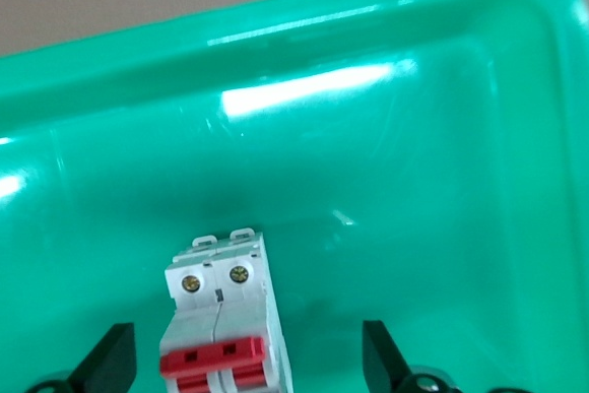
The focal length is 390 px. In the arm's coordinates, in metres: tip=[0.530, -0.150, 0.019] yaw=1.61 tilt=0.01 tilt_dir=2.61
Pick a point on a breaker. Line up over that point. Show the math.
Breaker: pixel (223, 354)
Spot straight below the gripper: (248, 329)
Offset right in the image ≈ -0.004 m
Offset up in the image ≈ 0.014 m (measured parallel to the ground, though from here the point appears below the landing spot)
Image right, in the arm's axes = (cos(yaw), sin(yaw)) = (cos(1.61), sin(1.61)) = (-0.039, 0.999)
Image up, in the arm's axes = (-sin(yaw), cos(yaw)) = (-0.999, -0.039)
Move = offset right · image right + offset up · image up = -0.004 · (-0.039, 0.999) + 0.014 · (-0.999, -0.039) = (-0.014, -0.005) m
Target = tip + move = (0.530, -0.150) + (-0.014, -0.005) = (0.516, -0.155) m
Distance to move = √((-0.014)² + (-0.005)²) = 0.015 m
Lined up already (within 0.02 m)? 0.015 < 0.02, so yes
